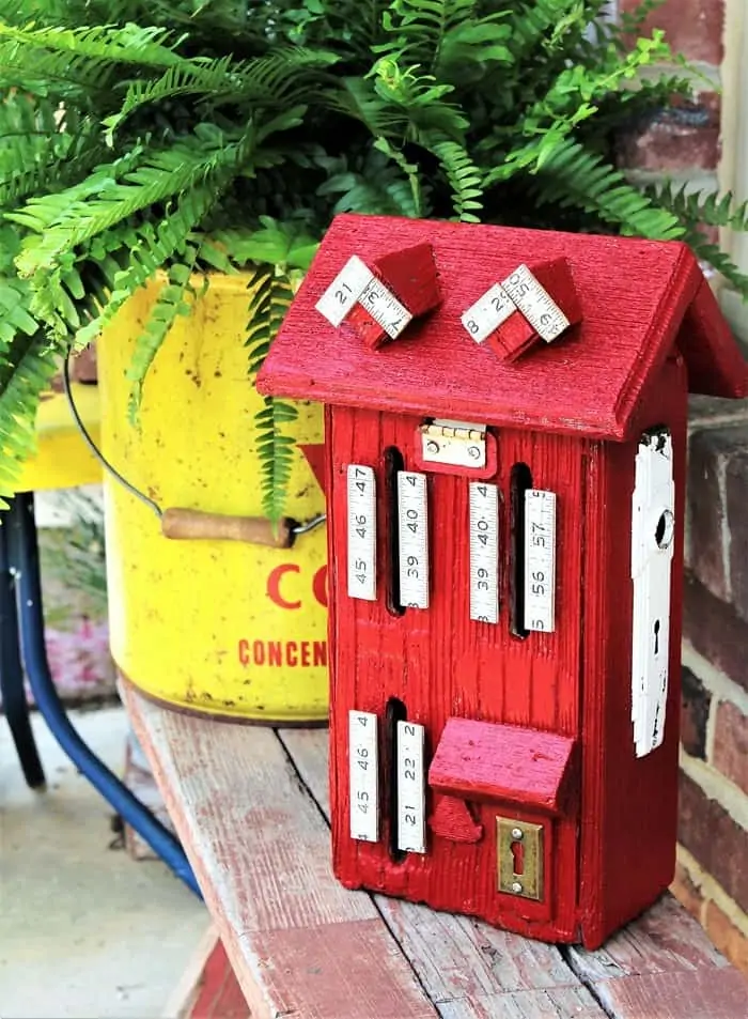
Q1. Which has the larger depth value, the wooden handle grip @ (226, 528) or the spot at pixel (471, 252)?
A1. The wooden handle grip @ (226, 528) sits farther back.

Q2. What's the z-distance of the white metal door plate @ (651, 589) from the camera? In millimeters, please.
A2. Its depth is about 1293 mm.

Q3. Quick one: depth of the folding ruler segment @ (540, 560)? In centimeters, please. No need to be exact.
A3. Depth: 126 cm.

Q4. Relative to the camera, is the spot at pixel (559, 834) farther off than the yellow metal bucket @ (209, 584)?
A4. no

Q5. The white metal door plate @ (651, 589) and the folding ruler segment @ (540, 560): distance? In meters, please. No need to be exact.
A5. Best guess: 0.08 m.

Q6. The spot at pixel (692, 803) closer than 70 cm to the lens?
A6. no

